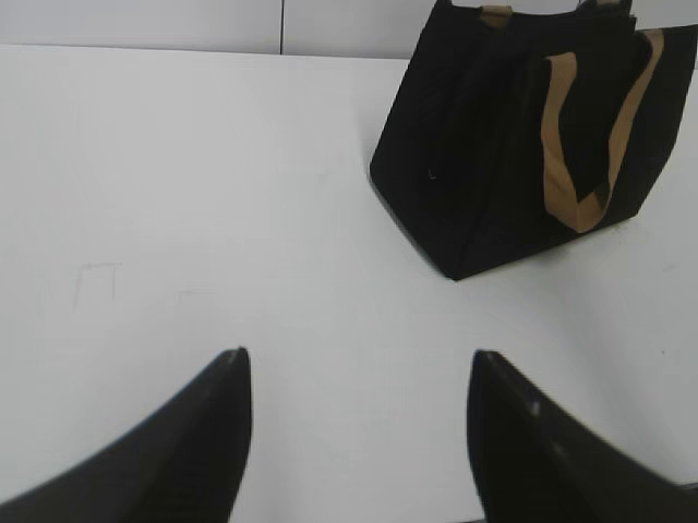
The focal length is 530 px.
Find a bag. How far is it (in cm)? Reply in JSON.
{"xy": [531, 128], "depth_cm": 30.0}
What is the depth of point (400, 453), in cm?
30.7
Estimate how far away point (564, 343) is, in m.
0.368
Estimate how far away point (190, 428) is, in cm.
8.4
